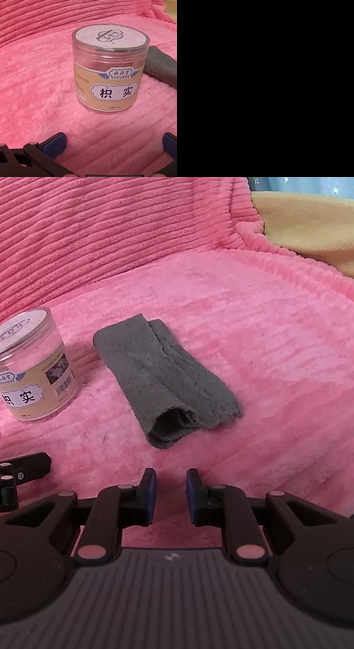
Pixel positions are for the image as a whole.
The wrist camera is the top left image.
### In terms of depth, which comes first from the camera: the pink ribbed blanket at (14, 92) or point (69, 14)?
the pink ribbed blanket at (14, 92)

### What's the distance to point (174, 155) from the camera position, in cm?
10 centimetres

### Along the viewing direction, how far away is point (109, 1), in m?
0.47 metres

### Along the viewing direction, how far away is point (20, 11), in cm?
33 centimetres

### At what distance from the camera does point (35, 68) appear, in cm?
26 centimetres

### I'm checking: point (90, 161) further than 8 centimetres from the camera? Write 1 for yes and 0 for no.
1

